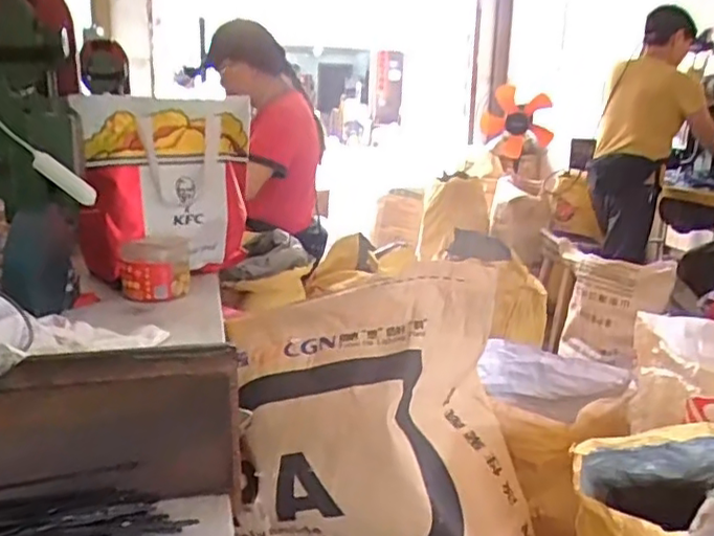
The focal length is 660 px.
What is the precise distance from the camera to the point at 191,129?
3.289 ft

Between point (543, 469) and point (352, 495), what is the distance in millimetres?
342

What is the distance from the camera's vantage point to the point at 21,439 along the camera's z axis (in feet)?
1.563

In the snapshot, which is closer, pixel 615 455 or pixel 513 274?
pixel 615 455

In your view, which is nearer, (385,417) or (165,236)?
(385,417)

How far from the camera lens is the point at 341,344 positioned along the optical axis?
0.868 meters

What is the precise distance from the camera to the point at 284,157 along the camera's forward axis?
72.40 inches

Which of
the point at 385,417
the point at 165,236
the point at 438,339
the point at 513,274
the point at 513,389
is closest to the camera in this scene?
the point at 385,417

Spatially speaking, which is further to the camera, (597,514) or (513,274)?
(513,274)

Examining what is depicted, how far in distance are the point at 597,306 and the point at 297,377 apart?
1923 mm

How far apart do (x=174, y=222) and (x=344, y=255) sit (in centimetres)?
87.9

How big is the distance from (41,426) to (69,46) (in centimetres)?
59.9

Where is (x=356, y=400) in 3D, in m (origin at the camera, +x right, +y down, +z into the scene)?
(-0.001, 0.164, 0.814)

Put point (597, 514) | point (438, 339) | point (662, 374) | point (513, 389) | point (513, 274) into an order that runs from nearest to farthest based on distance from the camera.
point (597, 514)
point (438, 339)
point (662, 374)
point (513, 389)
point (513, 274)

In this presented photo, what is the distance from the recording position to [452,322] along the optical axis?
0.914 m

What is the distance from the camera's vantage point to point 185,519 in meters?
0.466

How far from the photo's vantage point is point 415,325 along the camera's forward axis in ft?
2.820

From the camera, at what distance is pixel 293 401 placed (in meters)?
0.851

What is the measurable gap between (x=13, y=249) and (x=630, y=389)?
0.976 meters

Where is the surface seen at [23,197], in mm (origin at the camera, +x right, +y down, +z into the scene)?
(-427, -91, 844)

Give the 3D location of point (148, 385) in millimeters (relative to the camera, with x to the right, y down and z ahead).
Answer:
(-158, 89, 498)

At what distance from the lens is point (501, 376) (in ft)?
4.178

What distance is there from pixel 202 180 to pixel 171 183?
1.87 inches
